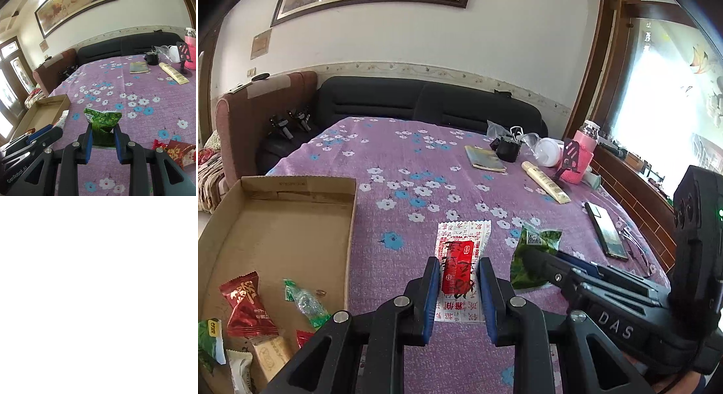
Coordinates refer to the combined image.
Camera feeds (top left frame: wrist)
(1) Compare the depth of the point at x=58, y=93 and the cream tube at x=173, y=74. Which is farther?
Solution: the point at x=58, y=93
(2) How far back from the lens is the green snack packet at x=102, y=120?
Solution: 11.2cm
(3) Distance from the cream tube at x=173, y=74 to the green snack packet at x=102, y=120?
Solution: 29.8cm
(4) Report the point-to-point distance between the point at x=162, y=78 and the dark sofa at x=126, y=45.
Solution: 115.8cm
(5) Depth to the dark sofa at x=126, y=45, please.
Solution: 115.5cm
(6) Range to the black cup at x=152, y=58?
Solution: 33.4cm
